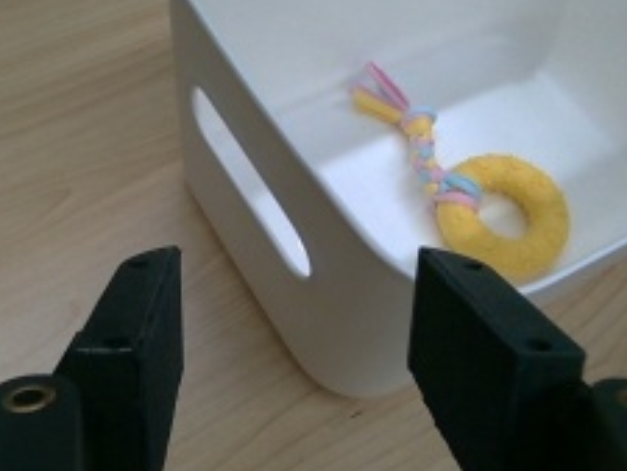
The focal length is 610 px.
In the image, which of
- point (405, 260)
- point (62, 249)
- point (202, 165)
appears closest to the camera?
point (202, 165)

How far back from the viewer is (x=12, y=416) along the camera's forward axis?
6.2 centimetres

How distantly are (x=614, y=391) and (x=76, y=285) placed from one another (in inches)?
10.42

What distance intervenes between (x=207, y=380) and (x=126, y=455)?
212mm

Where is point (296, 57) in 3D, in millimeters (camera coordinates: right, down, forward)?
(-10, -94, 325)

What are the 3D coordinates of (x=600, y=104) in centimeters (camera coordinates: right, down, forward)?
(16.7, -7.7, 38.2)

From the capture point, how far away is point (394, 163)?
0.352 metres

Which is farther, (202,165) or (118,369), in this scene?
(202,165)

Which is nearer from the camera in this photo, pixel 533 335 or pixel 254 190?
pixel 533 335

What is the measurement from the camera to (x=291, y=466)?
27.0cm

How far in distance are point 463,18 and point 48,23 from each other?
0.254 metres

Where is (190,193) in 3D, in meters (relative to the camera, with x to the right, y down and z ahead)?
(-0.067, -0.023, 0.326)

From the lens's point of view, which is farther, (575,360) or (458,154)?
(458,154)

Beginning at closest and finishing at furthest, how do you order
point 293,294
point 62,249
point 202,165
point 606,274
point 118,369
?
1. point 118,369
2. point 293,294
3. point 202,165
4. point 62,249
5. point 606,274

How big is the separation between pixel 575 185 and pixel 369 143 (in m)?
0.121

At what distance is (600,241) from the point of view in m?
0.353

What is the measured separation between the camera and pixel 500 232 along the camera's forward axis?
340 millimetres

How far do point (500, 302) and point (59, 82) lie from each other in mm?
326

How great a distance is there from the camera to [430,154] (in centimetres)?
34.0

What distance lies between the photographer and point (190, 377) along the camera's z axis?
0.917ft

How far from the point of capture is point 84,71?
351 millimetres

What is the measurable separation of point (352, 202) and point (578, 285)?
5.07 inches

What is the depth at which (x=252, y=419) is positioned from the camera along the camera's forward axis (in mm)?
276
